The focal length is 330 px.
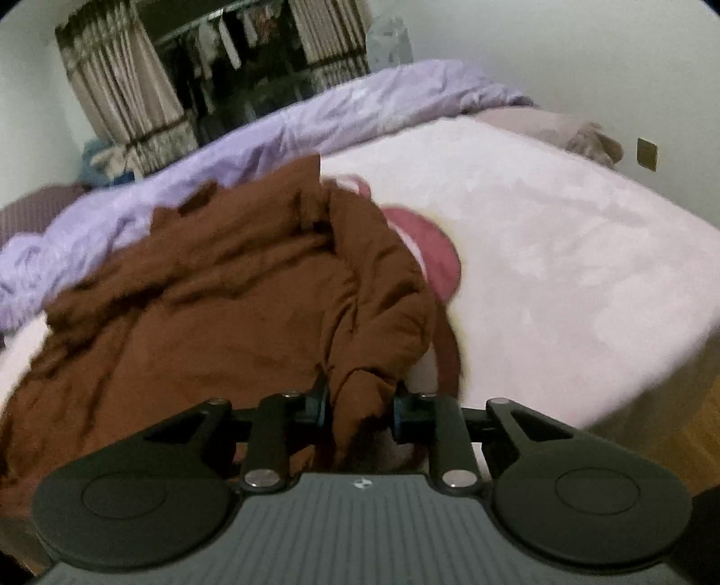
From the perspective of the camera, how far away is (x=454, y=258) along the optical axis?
0.814 feet

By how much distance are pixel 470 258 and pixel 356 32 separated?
2684 millimetres

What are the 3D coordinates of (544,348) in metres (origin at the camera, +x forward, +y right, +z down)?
(0.166, 0.099, 0.024)

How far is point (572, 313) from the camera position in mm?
175

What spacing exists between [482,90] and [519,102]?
0.094 m

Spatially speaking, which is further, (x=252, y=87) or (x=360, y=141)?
(x=252, y=87)

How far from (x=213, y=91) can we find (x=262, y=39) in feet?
2.283

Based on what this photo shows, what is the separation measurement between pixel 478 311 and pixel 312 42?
2678mm

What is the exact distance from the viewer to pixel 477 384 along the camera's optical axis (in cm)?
16.6

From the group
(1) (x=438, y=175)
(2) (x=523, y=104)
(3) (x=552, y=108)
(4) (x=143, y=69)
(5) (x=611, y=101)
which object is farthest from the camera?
(4) (x=143, y=69)

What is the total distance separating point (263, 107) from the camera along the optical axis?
2924mm

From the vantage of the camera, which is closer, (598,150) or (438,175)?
(438,175)

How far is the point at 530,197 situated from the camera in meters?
0.285

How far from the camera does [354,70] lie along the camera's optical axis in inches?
83.14

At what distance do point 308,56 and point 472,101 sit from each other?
2.108 meters

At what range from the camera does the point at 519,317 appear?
189 millimetres

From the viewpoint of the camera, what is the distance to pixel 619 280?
0.584 ft

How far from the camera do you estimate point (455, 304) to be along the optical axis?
0.704 feet

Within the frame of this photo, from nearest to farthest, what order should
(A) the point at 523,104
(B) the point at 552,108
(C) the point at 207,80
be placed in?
(A) the point at 523,104, (B) the point at 552,108, (C) the point at 207,80

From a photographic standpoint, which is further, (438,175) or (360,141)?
(360,141)

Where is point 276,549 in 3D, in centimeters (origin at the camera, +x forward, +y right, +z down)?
(3.9, -1.3, 3.7)

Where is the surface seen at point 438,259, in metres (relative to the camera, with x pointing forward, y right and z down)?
(0.249, 0.056, -0.035)

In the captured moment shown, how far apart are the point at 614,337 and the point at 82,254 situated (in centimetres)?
99.1
